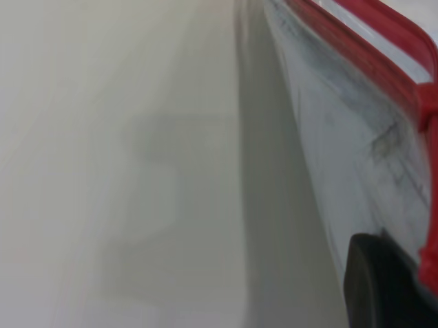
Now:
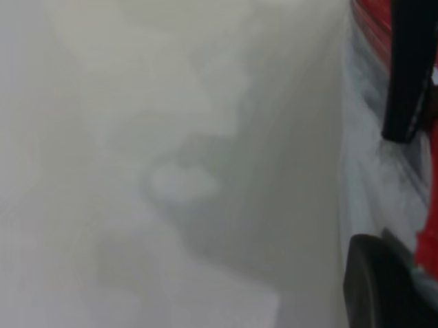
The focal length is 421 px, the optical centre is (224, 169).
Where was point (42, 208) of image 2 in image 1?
[136, 76]
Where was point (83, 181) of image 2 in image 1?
[175, 66]
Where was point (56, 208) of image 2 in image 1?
[148, 80]
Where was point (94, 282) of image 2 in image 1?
[168, 143]
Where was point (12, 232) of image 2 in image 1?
[107, 87]
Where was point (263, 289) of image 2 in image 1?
[309, 189]
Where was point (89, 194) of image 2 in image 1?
[177, 77]
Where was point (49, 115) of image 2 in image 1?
[157, 9]
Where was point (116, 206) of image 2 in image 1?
[198, 93]
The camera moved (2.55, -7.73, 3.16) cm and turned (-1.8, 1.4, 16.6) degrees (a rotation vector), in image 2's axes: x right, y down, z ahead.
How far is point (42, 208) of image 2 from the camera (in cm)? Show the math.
Match in image 1: (136, 76)
Lens distortion: small
With the camera's turn undone = (136, 76) rotated by (1.8, -1.4, -16.6) degrees = (100, 93)
Disparity in y = 93 - 208 = -115 px
Pixels from centre = 93 - 169 = -76 px
Depth = (focal length × move down - pixels from centre × move ahead) / disparity = (421 × (-7.73) - (-76) × 3.16) / (-115) = (-3254.33 - (-240.16)) / (-115) = -3014.17 / (-115) = 26.2 cm
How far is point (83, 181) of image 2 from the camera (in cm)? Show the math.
Match in image 1: (175, 66)
Lens distortion: small
With the camera's turn undone = (175, 66) rotated by (1.8, -1.4, -16.6) degrees = (135, 72)
Disparity in y = 72 - 181 = -109 px
Pixels from centre = 72 - 169 = -97 px
Depth = (focal length × move down - pixels from centre × move ahead) / disparity = (421 × (-7.73) - (-97) × 3.16) / (-109) = (-3254.33 - (-306.52)) / (-109) = -2947.81 / (-109) = 27.0 cm
